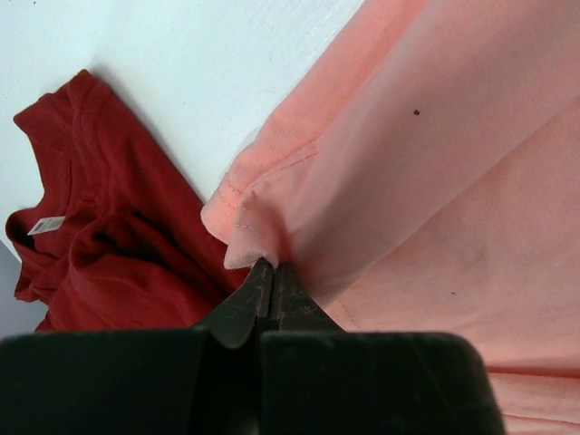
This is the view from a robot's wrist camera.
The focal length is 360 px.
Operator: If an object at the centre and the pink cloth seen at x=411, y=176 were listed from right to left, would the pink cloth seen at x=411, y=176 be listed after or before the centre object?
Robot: before
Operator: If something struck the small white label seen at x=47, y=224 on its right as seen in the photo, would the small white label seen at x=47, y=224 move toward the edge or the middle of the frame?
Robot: the edge
